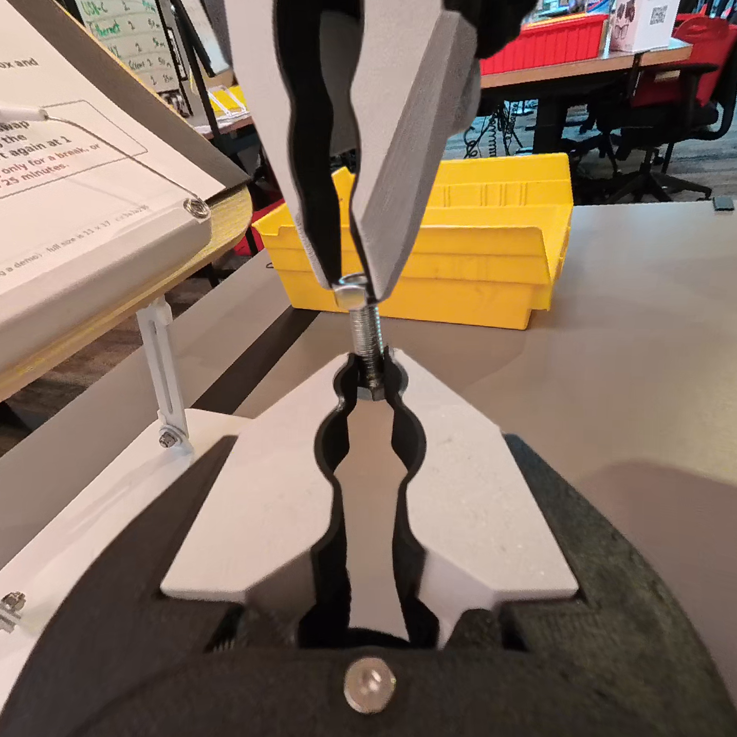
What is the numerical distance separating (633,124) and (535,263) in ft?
6.959

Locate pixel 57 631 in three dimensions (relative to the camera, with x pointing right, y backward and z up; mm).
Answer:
(-44, -56, -37)

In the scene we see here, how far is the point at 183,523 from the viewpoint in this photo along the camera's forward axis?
72 millimetres

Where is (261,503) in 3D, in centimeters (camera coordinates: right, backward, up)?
(-2.0, -7.6, -2.6)

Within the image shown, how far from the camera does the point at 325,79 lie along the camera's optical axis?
0.127m

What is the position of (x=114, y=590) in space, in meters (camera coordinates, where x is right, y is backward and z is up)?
(-0.039, -0.061, -0.034)

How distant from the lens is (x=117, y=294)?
0.591 feet

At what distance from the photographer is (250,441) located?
0.303 feet

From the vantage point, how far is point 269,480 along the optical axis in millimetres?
81

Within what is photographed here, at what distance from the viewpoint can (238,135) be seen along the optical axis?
2.313 metres

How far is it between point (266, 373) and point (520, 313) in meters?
0.244

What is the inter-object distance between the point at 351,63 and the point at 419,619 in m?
0.235

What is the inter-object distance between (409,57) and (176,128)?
219 mm

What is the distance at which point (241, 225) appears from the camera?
0.254m

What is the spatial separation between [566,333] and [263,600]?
1.250 ft

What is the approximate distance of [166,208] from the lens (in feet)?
0.665

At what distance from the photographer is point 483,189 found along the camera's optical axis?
51.6 cm
